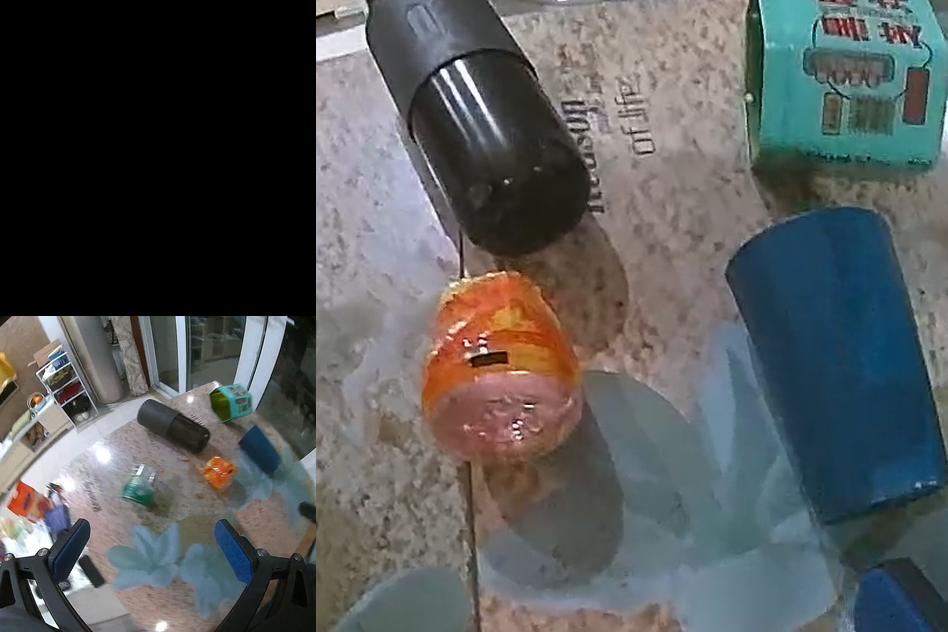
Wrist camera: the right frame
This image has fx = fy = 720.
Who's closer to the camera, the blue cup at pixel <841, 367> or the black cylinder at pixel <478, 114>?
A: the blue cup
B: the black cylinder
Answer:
A
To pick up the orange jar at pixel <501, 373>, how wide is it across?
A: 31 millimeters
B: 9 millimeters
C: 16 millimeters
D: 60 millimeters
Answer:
D
